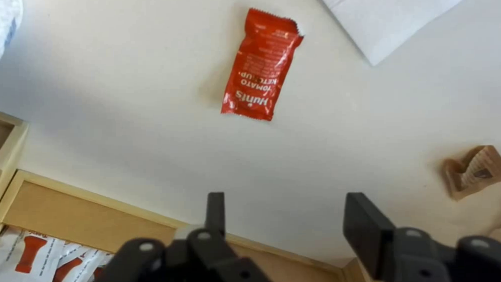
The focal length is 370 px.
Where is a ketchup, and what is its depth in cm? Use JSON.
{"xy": [262, 65], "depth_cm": 22.0}
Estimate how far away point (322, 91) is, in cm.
24.5
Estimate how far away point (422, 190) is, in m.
0.310
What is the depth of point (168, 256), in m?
0.121
